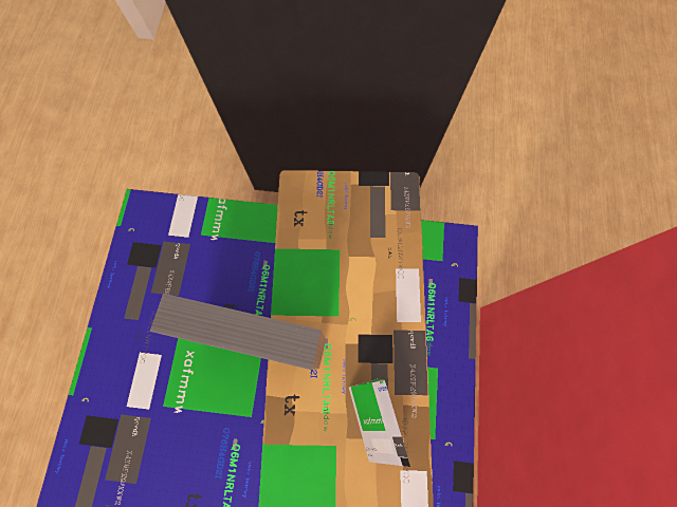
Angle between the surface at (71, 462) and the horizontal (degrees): 0
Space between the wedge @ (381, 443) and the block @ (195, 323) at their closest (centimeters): 4.3
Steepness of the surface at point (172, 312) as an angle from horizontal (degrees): 0
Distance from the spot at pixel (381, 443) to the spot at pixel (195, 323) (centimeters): 24.6
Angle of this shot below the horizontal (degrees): 74
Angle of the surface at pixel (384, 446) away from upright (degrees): 28
